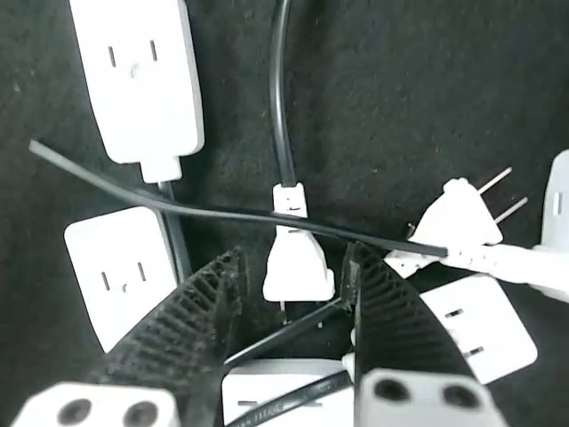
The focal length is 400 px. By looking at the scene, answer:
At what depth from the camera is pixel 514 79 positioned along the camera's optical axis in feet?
0.424

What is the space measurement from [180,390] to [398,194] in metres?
0.090

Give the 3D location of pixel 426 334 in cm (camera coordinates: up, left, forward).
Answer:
(-2.8, -3.1, 9.3)

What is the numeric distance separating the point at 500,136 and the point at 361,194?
0.049m

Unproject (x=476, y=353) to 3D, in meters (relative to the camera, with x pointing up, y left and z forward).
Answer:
(-0.042, -0.055, 0.121)

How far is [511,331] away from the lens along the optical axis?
122mm

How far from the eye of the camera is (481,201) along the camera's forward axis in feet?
0.415

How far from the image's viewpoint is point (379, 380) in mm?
80

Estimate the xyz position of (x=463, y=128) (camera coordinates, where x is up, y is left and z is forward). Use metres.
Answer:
(0.028, -0.056, 0.132)

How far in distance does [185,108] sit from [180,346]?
0.066m

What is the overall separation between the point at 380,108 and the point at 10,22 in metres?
0.119

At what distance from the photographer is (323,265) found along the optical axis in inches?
5.03

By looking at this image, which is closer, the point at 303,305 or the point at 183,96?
the point at 183,96

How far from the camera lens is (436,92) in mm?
130

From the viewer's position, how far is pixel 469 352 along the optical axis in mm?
121

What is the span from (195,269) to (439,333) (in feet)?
0.272

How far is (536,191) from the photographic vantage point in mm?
135

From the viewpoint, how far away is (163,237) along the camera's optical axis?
12.1 centimetres

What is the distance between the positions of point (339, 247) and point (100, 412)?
86 mm
